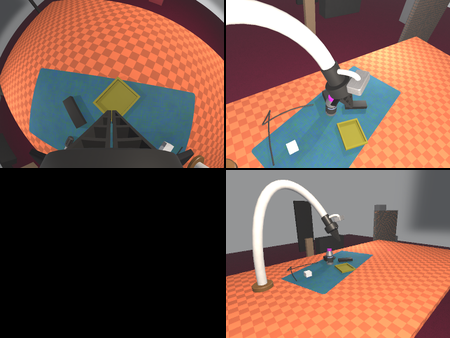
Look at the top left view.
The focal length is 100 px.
How much reach is still needed along the approach axis to get level with the block located at (74,112), in inches? No need to be exact. Format: JSON -> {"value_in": 5}
Give the distance from the end effector fingertips to the screwdriver. In inches, please. No need to be exact. Format: JSON -> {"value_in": 10}
need to line up on the block located at (74,112), how much each way
In inches, please. No need to be exact. Format: JSON Use signs: + is right and down. -> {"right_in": -4, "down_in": 4}
